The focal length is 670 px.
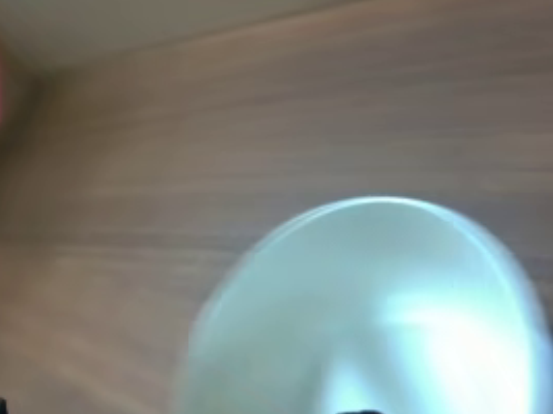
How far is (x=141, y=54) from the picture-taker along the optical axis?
0.791m

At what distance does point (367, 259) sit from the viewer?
344mm

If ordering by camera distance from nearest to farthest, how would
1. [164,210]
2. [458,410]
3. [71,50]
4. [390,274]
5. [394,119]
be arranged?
[458,410]
[390,274]
[394,119]
[164,210]
[71,50]

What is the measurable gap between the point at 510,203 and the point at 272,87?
25.8 centimetres

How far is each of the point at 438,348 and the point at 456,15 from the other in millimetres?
269

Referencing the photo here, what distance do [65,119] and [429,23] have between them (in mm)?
507

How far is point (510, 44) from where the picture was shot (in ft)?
1.493

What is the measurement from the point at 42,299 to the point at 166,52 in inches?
12.11

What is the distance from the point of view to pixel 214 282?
1.686ft

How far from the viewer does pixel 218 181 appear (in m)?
0.573

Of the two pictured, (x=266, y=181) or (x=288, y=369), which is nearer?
(x=288, y=369)

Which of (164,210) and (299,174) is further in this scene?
(164,210)

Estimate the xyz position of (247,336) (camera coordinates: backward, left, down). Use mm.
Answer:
(-353, 16, 67)

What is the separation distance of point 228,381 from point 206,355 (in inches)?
0.73

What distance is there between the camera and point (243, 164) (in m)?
0.564

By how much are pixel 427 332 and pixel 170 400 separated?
21.9cm

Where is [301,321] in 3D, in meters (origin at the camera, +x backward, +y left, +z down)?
(-0.363, -0.012, 0.061)

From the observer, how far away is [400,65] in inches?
19.98

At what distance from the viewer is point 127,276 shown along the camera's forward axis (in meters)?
0.587

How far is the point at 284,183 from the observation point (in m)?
0.523

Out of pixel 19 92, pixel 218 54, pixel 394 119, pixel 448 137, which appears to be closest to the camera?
pixel 448 137

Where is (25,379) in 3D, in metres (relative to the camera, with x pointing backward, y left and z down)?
(-0.605, 0.235, 0.162)

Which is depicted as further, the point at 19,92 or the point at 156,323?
the point at 19,92
